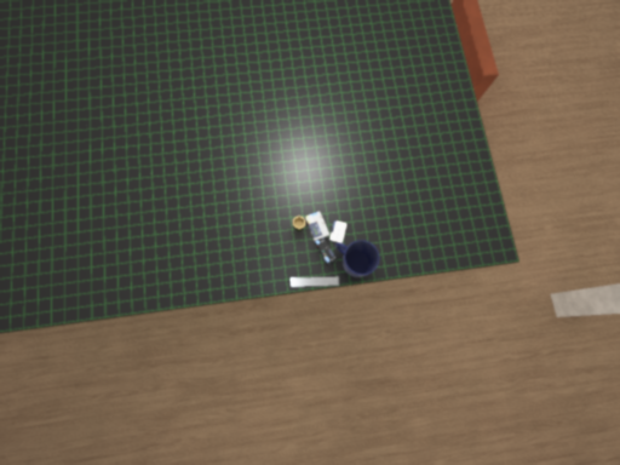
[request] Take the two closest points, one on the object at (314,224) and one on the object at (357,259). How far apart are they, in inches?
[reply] 1.5 in
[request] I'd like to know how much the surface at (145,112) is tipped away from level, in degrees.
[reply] 0 degrees
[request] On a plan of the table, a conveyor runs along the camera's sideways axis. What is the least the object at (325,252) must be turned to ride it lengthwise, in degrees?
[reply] 62 degrees
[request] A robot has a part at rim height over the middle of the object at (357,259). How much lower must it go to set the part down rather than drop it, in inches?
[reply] 3.3 in
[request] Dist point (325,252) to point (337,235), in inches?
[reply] 2.4 in
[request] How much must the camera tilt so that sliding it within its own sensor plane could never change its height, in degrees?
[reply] 14 degrees
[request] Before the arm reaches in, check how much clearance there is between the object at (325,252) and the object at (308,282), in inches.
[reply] 1.2 in
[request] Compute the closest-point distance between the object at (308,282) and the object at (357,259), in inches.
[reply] 1.0 in
